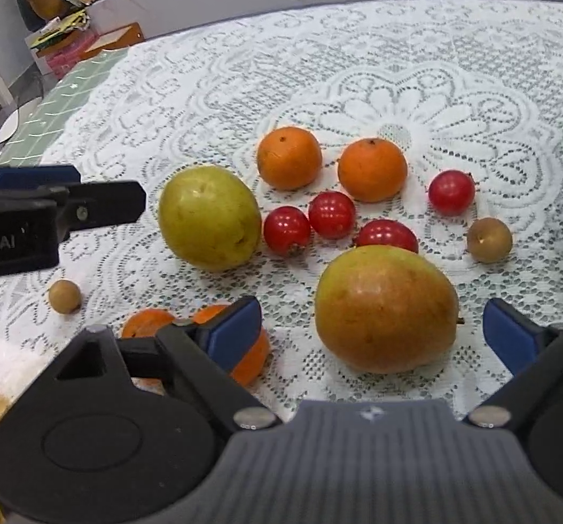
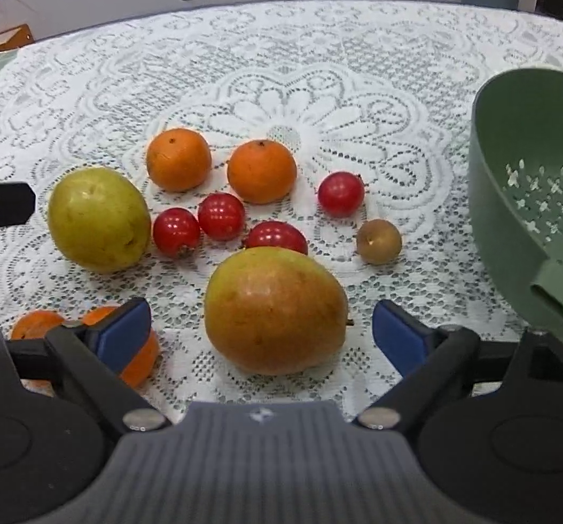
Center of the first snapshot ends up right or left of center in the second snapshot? Left
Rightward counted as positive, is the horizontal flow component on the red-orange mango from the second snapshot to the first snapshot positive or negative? Positive
